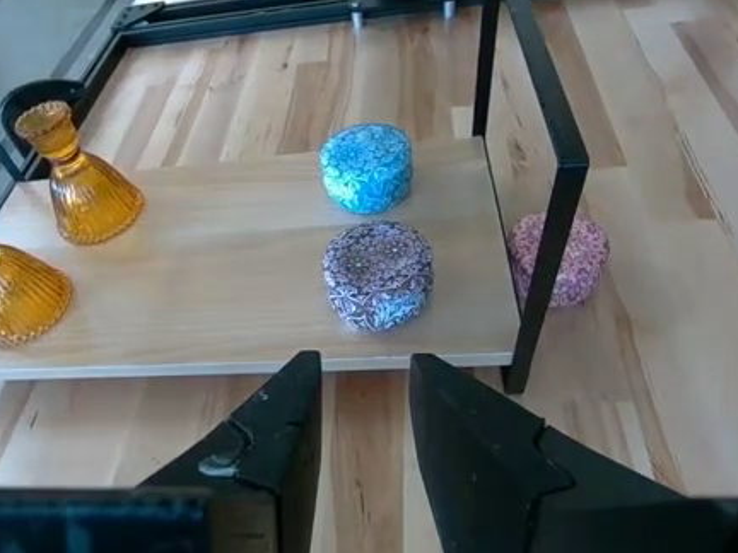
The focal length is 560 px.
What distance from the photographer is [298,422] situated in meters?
0.075

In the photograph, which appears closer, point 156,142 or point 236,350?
point 236,350

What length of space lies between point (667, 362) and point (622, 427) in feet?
0.183

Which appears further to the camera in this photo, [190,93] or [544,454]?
[190,93]

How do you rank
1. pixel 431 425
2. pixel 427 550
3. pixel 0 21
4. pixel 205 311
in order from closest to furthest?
pixel 431 425 → pixel 427 550 → pixel 205 311 → pixel 0 21

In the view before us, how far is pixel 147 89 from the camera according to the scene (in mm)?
638

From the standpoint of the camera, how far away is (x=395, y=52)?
2.075 ft

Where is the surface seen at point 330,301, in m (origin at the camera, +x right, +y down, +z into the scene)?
(-0.025, 0.016, 0.348)

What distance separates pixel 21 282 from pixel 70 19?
315.5 centimetres

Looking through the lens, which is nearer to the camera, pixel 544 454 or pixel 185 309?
pixel 544 454

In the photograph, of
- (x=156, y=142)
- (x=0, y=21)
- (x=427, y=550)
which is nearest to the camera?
(x=427, y=550)

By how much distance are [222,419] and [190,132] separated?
1.116 ft

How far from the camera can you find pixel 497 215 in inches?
15.10

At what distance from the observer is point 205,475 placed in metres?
0.060

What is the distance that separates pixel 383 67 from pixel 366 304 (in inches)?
15.47

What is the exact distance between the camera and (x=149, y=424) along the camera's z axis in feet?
1.144

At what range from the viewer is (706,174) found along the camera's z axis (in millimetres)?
455

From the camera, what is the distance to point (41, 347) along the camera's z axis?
34.1cm

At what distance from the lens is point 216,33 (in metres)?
0.701

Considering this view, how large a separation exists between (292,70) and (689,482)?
537mm

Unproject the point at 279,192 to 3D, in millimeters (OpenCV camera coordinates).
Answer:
(-69, -64, 419)

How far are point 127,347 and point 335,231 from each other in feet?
0.517

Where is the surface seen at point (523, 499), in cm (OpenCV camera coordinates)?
(1.7, 2.5, 6.2)
